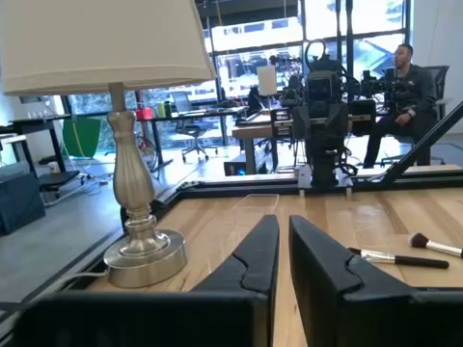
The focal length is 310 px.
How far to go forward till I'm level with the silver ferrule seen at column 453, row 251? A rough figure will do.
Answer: about 288 millimeters
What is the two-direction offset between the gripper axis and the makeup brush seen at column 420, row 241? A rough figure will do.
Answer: right: 239 millimeters, down: 198 millimeters
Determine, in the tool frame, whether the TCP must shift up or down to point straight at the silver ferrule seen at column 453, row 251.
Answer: down
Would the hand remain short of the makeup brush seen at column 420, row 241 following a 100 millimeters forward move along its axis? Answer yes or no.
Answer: yes
